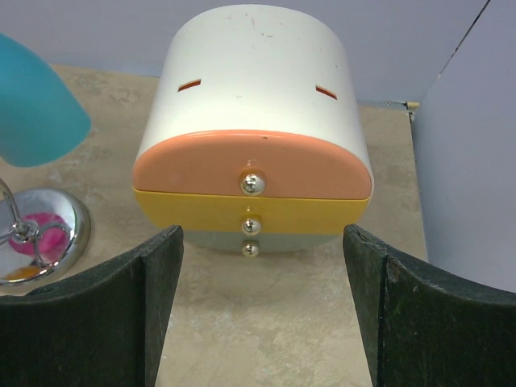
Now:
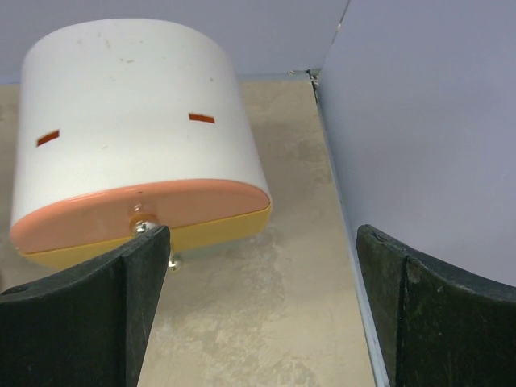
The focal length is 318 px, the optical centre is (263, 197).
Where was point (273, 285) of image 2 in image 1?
[342, 300]
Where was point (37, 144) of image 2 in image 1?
[178, 90]
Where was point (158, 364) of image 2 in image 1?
[212, 348]
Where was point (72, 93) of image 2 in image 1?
[217, 53]
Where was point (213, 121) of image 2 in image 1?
[335, 97]
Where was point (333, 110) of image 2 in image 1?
[428, 142]
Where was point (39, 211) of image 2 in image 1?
[171, 140]
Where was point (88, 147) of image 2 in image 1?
[224, 94]
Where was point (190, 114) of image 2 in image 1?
[317, 87]
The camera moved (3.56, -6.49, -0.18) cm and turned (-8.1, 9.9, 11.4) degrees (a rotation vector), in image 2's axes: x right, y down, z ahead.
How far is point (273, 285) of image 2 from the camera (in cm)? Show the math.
In image 1: (342, 300)
Lens distortion: small
With the camera's turn undone = (342, 300) rotated by (8.1, -9.9, -11.4) degrees = (297, 239)
Shift in y = 239 - 285 = -46 px
Pixels from centre = 239 - 197 = 42 px
Depth = (focal length * move down - pixels from centre * move ahead) / shift = (318 * (-6.49) - 42 * (-0.18)) / (-46) = (-2063.82 - (-7.56)) / (-46) = -2056.26 / (-46) = 44.7 cm
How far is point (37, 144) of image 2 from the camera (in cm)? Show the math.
In image 1: (178, 90)
Lens distortion: small
With the camera's turn undone = (178, 90) rotated by (8.1, -9.9, -11.4) degrees = (81, 55)
Shift in y = 55 - 144 = -89 px
Pixels from centre = 55 - 197 = -142 px
Depth = (focal length * move down - pixels from centre * move ahead) / shift = (318 * (-6.49) - (-142) * (-0.18)) / (-89) = (-2063.82 - 25.56) / (-89) = -2089.38 / (-89) = 23.5 cm
